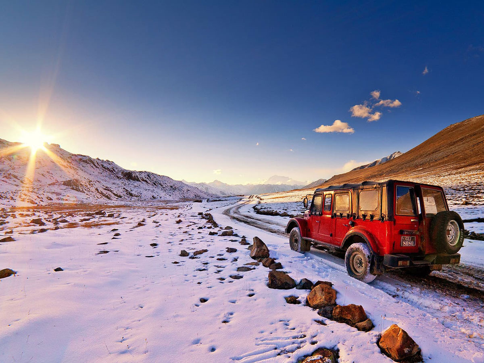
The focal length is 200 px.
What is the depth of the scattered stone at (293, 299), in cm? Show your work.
Edges: (285, 300), (300, 300)
Physical size ≈ 32.8 cm
Size in the image = 300 - 285 = 15 px
Distance from the camera = focal length · physical size / size in the image = 200 · 32.8 / 15 = 437.3 cm
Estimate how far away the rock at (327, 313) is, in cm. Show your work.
Edges: (317, 312), (332, 312)
Physical size ≈ 30.8 cm
Size in the image = 332 - 317 = 15 px
Distance from the camera = focal length · physical size / size in the image = 200 · 30.8 / 15 = 410.7 cm
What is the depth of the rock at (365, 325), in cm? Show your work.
Edges: (355, 327), (371, 321)
Physical size ≈ 30.3 cm
Size in the image = √((371 - 355)² + (327 - 321)²) = 17 px
Distance from the camera = focal length · physical size / size in the image = 200 · 30.3 / 17 = 356.5 cm
